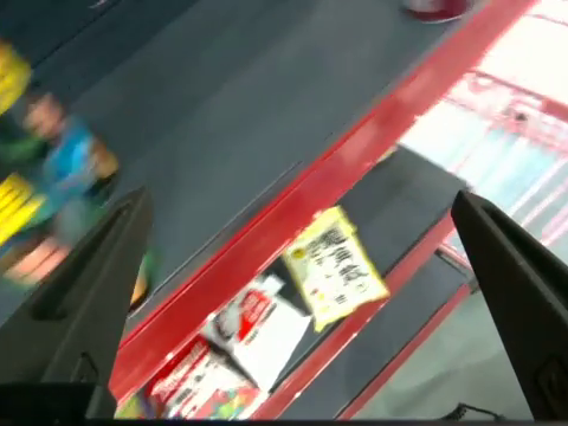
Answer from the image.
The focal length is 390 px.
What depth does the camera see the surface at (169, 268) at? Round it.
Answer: about 29cm
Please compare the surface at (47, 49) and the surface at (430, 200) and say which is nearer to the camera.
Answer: the surface at (47, 49)
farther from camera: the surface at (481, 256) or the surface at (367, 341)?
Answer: the surface at (367, 341)
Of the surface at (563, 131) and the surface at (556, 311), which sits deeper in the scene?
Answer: the surface at (563, 131)
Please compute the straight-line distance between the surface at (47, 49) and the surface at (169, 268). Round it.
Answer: about 30cm
